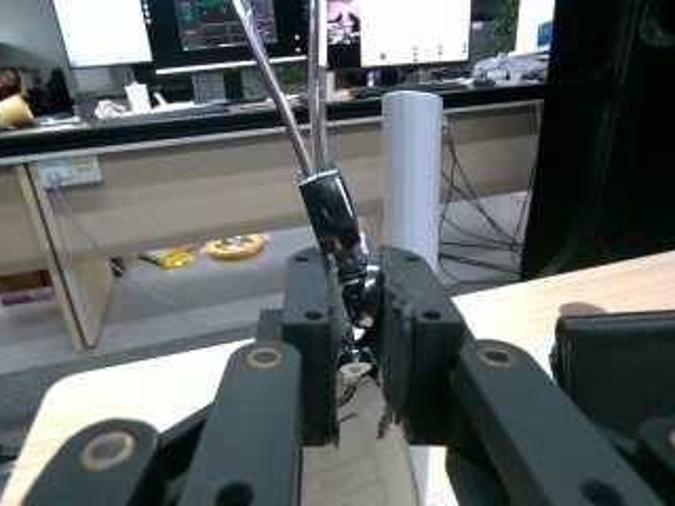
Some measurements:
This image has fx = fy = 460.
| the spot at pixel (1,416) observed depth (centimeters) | 127.8 |
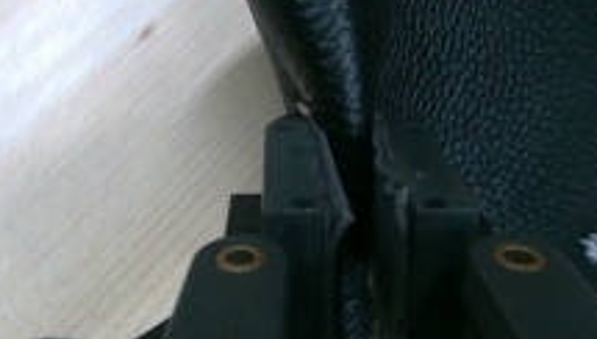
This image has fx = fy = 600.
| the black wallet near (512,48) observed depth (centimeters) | 11.6 |
